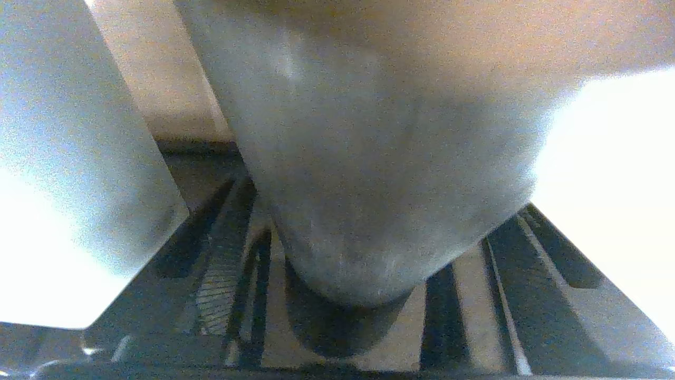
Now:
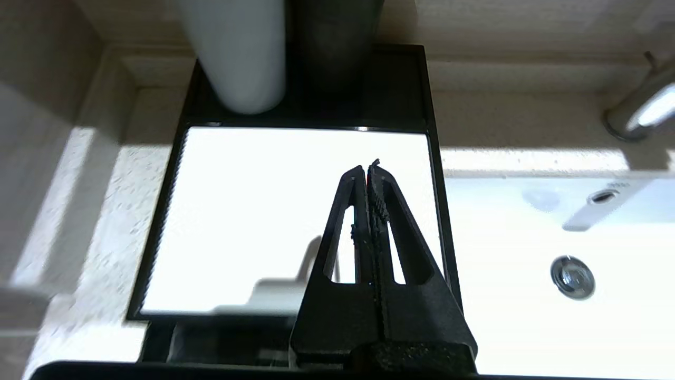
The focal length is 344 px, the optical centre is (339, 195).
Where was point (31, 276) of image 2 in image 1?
out of view
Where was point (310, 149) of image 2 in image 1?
out of view
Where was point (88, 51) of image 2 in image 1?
out of view
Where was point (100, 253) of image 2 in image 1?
out of view
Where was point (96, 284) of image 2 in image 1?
out of view
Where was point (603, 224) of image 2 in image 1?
out of view
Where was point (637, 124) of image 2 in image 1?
out of view
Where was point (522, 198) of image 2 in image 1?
out of view
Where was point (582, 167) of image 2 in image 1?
out of view
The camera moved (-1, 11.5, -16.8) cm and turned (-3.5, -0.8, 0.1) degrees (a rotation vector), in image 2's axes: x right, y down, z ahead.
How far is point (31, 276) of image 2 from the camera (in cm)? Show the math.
In image 1: out of view, so can't triangulate
Estimated depth ≈ 24.8 cm
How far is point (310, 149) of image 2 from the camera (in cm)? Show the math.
In image 1: out of view, so can't triangulate
Estimated depth ≈ 27.4 cm
